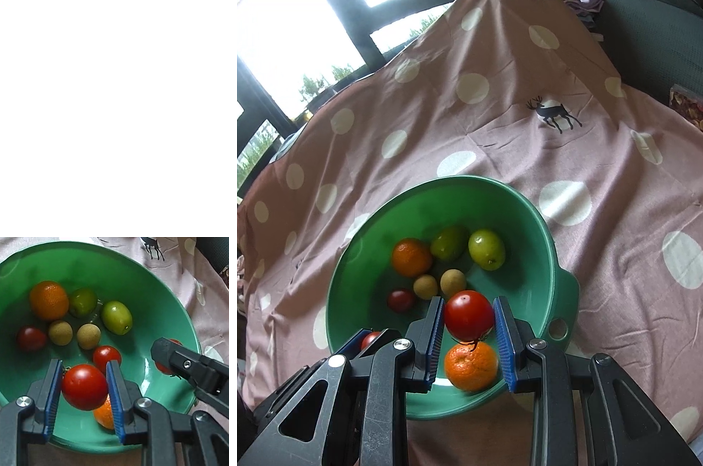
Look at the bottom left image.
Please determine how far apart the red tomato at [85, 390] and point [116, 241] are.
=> About 361 millimeters, straight-line.
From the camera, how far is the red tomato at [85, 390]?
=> Roughly 108 millimeters.
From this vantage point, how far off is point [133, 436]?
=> Approximately 75 millimeters.
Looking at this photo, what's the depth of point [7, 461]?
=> 49 millimeters from the camera.
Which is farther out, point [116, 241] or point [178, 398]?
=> Point [116, 241] sits farther back.
